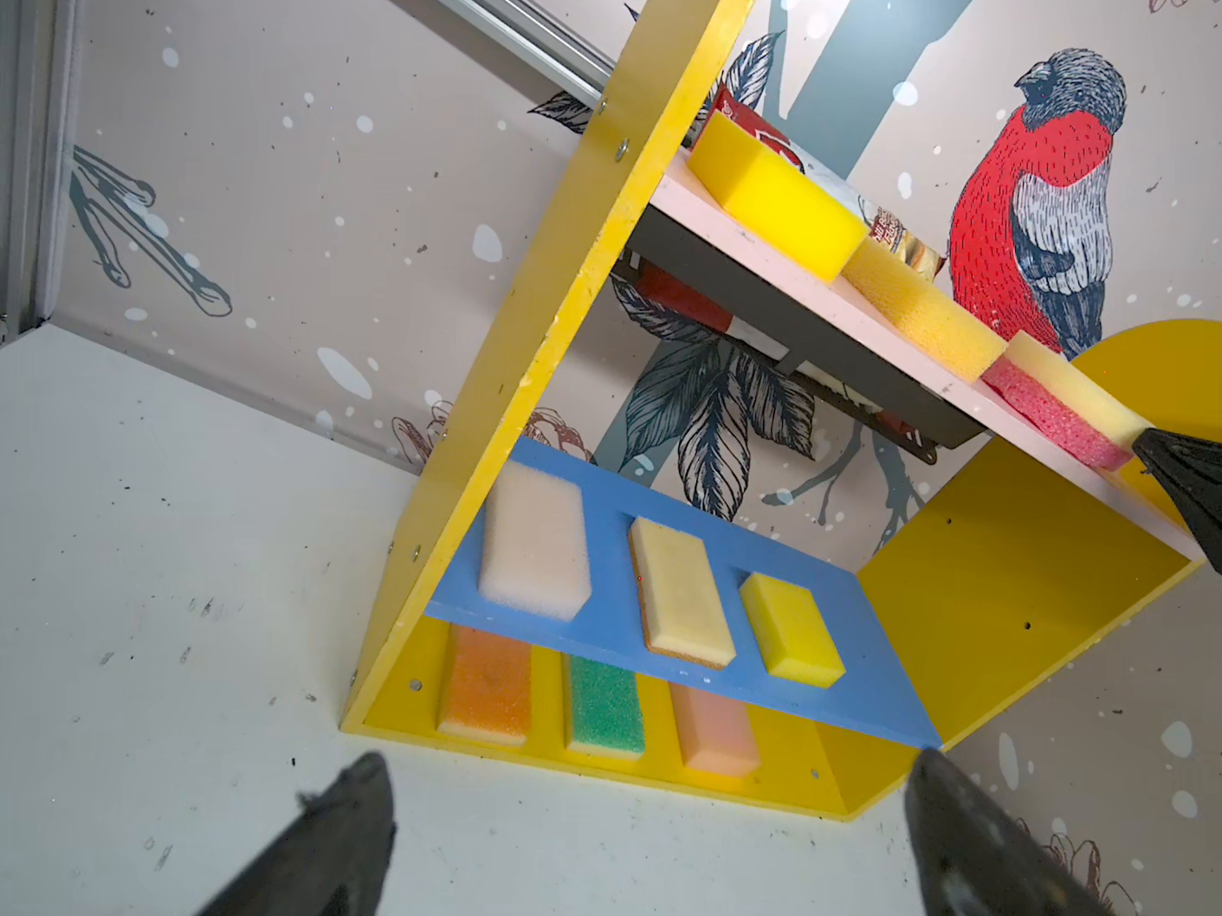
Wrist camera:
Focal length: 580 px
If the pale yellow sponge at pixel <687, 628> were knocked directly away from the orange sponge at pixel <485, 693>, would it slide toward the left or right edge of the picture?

right

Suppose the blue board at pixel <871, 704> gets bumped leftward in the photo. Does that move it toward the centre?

yes

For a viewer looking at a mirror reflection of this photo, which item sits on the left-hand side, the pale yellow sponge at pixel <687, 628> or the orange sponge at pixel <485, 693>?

the pale yellow sponge

